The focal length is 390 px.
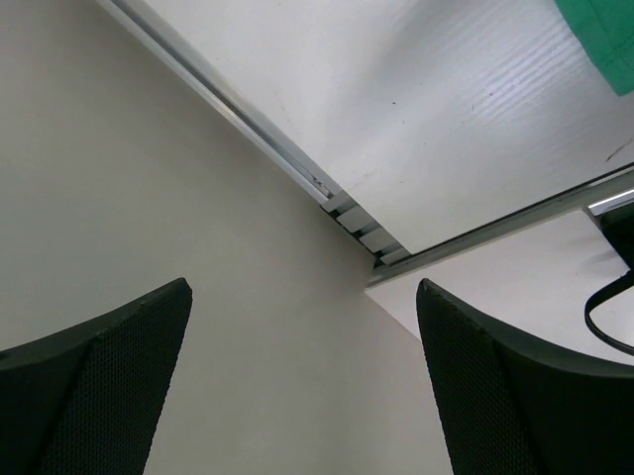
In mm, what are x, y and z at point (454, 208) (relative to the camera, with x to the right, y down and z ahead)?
(100, -24, 282)

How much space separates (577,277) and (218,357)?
0.866 feet

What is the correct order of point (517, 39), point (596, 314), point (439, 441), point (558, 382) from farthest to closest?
point (439, 441) > point (596, 314) > point (517, 39) > point (558, 382)

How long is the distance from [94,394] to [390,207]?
0.25m

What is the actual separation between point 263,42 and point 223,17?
28 millimetres

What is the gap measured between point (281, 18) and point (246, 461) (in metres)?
0.28

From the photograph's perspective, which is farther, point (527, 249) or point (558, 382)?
point (527, 249)

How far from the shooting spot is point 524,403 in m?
0.07

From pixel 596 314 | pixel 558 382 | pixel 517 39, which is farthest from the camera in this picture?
pixel 596 314

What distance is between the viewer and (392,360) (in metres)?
0.38

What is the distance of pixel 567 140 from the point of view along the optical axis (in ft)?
0.72

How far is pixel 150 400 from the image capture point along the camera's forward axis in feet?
0.37

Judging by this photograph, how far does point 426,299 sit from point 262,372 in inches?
7.35

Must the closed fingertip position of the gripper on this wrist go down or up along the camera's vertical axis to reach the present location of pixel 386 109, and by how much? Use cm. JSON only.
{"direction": "up", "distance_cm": 9.9}

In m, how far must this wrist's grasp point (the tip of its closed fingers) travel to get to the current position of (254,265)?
0.17

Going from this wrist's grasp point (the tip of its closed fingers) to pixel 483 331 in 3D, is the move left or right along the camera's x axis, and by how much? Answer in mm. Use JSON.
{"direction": "right", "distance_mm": 46}

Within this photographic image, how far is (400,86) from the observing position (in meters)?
0.23

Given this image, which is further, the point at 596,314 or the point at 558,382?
the point at 596,314

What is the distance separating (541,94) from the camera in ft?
0.68

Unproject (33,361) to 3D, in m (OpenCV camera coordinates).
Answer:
(-0.053, 0.023, 0.072)

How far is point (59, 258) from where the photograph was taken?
0.753ft

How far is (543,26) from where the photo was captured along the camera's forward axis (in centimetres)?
18.5

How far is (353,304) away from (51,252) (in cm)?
24.3

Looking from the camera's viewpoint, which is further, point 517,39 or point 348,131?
point 348,131

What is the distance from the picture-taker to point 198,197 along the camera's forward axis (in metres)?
0.30

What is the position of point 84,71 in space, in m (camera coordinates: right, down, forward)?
(-0.167, -0.122, 0.276)

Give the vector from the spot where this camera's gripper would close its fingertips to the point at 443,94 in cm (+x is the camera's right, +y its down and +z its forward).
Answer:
(7.9, -10.2, 7.5)
